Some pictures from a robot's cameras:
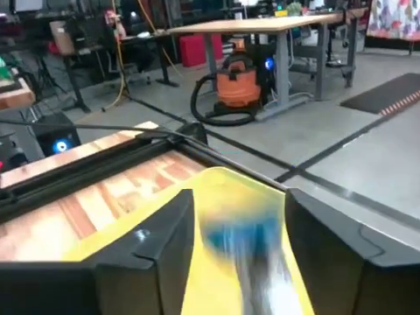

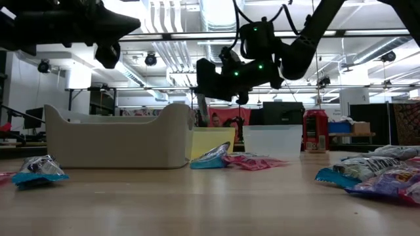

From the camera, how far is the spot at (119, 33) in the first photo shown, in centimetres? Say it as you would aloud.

three hundred fifty-five centimetres

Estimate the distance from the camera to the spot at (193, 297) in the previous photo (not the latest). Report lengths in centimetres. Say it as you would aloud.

twenty-six centimetres

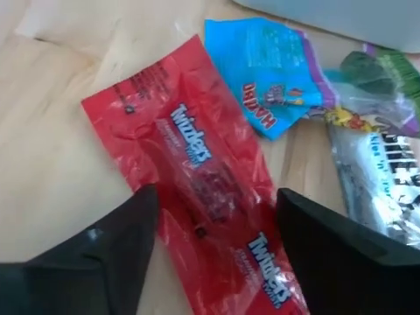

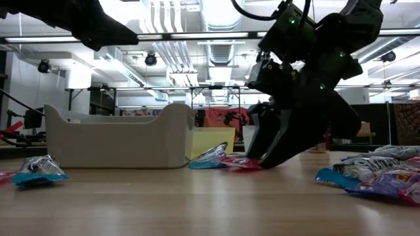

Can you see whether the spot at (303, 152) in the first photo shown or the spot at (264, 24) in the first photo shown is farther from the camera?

the spot at (264, 24) in the first photo shown

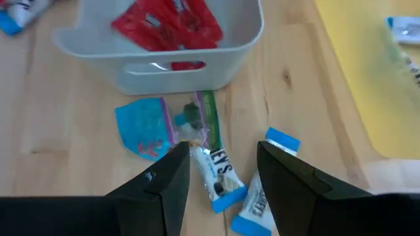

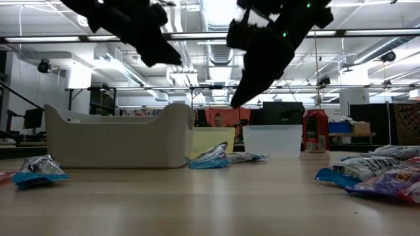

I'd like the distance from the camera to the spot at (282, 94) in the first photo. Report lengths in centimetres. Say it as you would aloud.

two hundred seventy-nine centimetres

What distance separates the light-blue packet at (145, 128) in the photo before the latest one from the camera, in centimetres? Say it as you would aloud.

nineteen centimetres

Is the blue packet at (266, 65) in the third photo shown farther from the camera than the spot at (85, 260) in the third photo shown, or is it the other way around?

the blue packet at (266, 65) in the third photo shown

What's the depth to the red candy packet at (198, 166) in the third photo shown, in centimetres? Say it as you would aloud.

ten centimetres

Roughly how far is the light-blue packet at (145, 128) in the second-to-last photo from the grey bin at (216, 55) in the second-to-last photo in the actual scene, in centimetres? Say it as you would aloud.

nine centimetres

